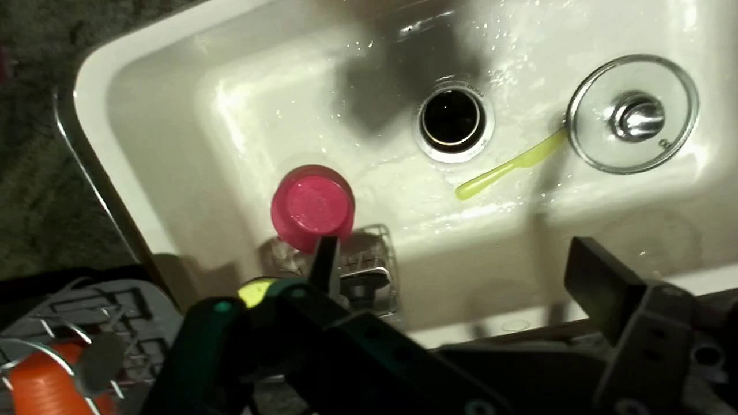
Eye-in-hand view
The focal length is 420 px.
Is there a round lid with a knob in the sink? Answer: Yes, there is.
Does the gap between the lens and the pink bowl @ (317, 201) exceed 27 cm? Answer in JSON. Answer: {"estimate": true}
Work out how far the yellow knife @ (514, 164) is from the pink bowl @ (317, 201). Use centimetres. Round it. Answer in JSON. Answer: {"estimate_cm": 28}
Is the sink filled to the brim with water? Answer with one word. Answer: No
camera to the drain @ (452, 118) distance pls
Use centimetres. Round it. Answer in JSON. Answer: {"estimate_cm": 58}
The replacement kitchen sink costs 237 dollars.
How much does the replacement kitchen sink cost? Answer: The replacement kitchen sink costs 237 dollars.
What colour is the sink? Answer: The sink is white.
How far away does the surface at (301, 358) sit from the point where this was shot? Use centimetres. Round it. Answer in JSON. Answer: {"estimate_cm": 12}
